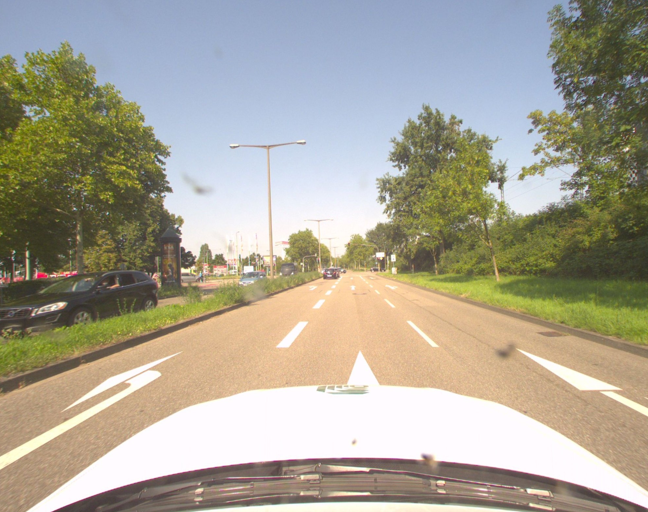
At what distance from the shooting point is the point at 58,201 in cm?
2077

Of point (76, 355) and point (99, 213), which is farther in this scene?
point (99, 213)

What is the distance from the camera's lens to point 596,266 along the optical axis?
1364cm

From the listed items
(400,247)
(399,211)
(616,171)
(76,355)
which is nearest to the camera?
(76,355)

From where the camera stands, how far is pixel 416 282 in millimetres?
23785

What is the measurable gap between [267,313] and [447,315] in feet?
18.8

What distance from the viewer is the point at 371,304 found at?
42.0ft

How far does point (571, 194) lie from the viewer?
23.0 metres

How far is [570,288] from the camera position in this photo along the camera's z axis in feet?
35.6

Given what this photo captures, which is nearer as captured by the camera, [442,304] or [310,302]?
[442,304]

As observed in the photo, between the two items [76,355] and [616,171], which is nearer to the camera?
[76,355]

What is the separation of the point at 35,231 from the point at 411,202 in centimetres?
3448

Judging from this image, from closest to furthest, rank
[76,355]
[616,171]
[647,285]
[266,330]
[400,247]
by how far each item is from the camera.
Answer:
[76,355]
[266,330]
[616,171]
[647,285]
[400,247]

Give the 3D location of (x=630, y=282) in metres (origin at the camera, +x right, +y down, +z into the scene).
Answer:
(11.48, 1.00, 11.28)

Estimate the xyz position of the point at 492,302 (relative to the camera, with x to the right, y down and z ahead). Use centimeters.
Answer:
(587, 161, 1070)

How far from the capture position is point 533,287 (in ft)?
43.1

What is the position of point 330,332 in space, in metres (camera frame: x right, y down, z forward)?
(0.17, 1.78, 7.34)

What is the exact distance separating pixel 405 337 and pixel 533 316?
3986 mm

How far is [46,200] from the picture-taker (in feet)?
58.1

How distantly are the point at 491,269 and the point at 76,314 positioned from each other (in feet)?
80.7

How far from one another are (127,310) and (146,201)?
15775mm

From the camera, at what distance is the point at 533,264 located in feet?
61.6

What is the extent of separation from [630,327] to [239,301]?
1165 cm
